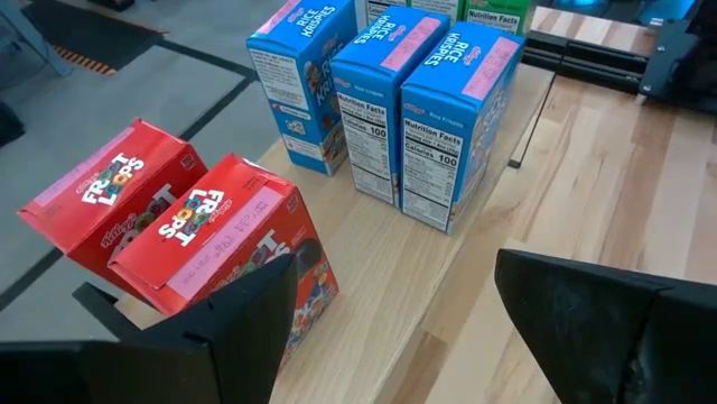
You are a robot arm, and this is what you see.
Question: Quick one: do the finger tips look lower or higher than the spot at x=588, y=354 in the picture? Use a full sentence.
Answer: In the picture, the finger tips appear higher than the spot at x=588, y=354.

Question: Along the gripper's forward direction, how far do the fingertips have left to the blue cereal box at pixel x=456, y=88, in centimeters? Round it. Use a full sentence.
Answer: Along where the gripper points, the separation between its tips and the blue cereal box at pixel x=456, y=88 is 10 centimeters.

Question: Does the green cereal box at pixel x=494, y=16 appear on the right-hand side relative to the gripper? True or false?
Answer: true

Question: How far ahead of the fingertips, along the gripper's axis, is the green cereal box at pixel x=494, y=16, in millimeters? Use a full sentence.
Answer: In the gripper's forward direction, the gap from the tips to the green cereal box at pixel x=494, y=16 measures 189 millimeters.

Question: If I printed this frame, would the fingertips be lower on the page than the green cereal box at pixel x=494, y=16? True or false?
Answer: True.

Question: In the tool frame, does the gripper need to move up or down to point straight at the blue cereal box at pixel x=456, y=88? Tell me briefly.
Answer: It's up in the gripper's frame.

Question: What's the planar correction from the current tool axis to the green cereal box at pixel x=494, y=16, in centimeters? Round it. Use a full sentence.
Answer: It's 8 centimeters to the right and 9 centimeters up in the gripper's frame.

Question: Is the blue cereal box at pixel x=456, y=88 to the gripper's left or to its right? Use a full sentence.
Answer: The lateral correction needed for the blue cereal box at pixel x=456, y=88 is to the right.

